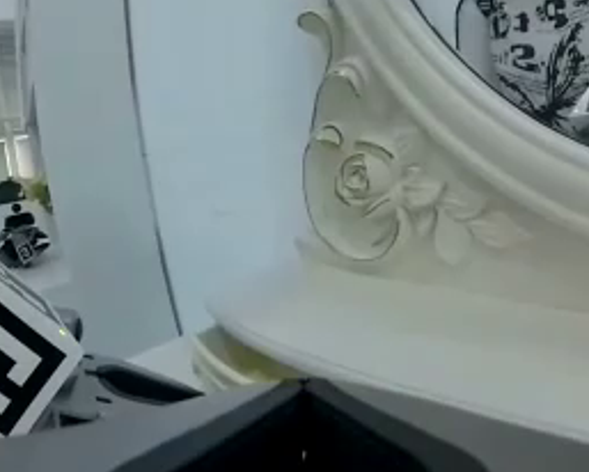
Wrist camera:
Please report the distance between the lens and the spot at pixel column 184, row 294.
=> ~90.0cm.
Tell me how far it is between the spot at pixel column 136, row 331 and the spot at pixel column 182, row 287.
=> ~21.3cm.
Tell me the distance from the viewpoint to the spot at pixel column 136, row 331.
=> ~94.0cm.
Give me the direct distance from the spot at pixel column 482, row 328 to the spot at pixel column 393, row 42.
=> ~22.4cm.
How far off is the spot at pixel column 393, row 42 from whoever took this picture?
=> ~23.4cm.
How far would I have to move to get from the spot at pixel column 129, row 159 to the spot at pixel column 184, row 294 in a straight line?
=> ~38.9cm.
